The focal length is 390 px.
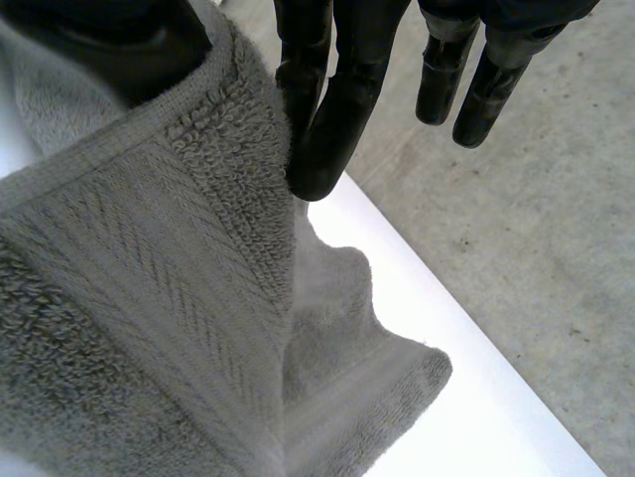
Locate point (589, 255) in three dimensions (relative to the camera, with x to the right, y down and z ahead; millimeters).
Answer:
(404, 30, 566)

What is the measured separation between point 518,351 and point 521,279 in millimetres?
115

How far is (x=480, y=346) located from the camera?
59.6cm

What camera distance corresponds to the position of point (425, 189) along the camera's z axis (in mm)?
692

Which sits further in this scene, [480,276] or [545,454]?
[480,276]

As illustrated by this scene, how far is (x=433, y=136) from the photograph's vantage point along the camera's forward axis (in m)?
0.681

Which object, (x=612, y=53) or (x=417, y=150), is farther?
(x=417, y=150)

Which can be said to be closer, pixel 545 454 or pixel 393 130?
pixel 545 454

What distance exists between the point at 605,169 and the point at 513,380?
1.098 ft

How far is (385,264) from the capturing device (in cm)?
57.7

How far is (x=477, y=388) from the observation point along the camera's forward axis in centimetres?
49.7

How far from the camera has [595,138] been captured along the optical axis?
0.558 metres

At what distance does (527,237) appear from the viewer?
609 mm

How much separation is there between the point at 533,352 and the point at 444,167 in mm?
330

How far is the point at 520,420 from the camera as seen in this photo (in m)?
0.508

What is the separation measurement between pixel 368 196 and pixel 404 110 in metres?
0.167

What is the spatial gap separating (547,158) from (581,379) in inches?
13.14

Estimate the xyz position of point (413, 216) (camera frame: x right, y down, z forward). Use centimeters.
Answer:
(17.9, -3.5, 70.5)

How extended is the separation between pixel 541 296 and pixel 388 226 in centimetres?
26.8

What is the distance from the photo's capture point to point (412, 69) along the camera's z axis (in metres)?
0.697

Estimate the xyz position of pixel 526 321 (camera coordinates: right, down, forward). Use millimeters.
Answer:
(335, 136, 613)
